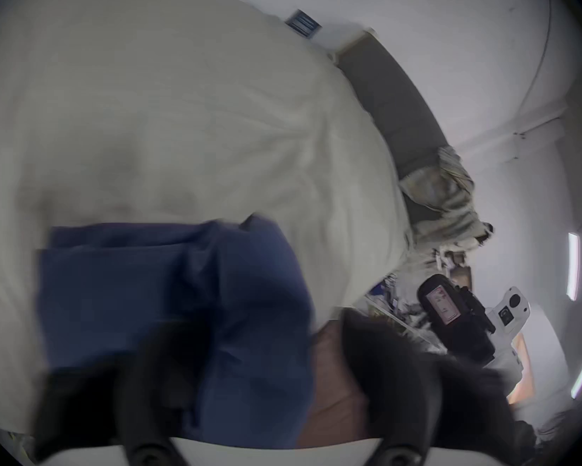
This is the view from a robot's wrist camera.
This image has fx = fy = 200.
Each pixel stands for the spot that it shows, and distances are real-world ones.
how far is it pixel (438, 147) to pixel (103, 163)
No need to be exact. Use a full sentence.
The direct distance between pixel (438, 147) and pixel (103, 163) works out to 99cm.
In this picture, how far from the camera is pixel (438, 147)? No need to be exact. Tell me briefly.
The estimated depth of pixel (438, 147) from the camera is 64cm.
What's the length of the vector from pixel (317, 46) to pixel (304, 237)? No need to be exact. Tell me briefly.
The distance separating pixel (317, 46) and pixel (304, 237) is roughly 124cm.
